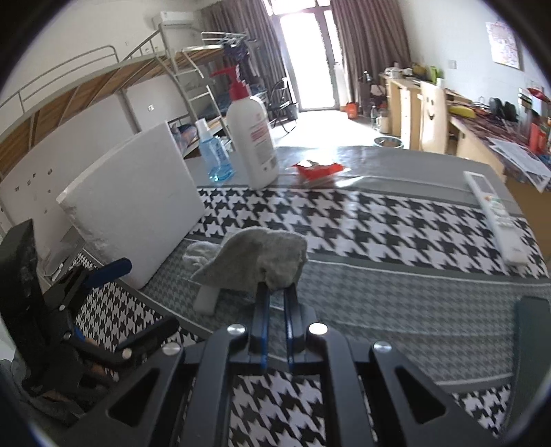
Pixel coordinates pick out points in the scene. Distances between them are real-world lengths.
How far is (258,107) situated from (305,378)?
0.328 m

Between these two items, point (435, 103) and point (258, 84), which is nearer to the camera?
point (435, 103)

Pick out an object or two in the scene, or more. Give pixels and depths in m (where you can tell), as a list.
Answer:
- white foam block (138,203): 0.216 m
- white remote (496,217)
- blue spray bottle (214,155): 0.363 m
- grey sock (255,258): 0.141 m
- red packet (320,170): 0.293 m
- white pump bottle (253,138): 0.280 m

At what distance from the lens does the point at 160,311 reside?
0.211 meters

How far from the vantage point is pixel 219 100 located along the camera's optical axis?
2927mm

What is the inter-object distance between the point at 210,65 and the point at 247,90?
4.129m

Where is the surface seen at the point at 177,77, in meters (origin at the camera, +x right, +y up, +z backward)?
(-0.874, 1.397, -1.340)

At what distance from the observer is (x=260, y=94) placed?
2.908 metres

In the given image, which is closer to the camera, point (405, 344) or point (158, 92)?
point (405, 344)

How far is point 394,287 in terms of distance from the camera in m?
0.171

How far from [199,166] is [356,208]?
0.406 meters

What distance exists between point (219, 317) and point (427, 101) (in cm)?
117.4

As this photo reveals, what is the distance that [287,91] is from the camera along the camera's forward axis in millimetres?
2712

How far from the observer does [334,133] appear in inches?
93.21

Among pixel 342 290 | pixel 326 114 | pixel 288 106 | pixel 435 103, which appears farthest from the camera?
pixel 326 114

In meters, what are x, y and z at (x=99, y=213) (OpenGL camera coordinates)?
(-0.194, 0.023, -0.171)

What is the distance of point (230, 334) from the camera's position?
0.244 ft

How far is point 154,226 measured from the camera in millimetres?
244
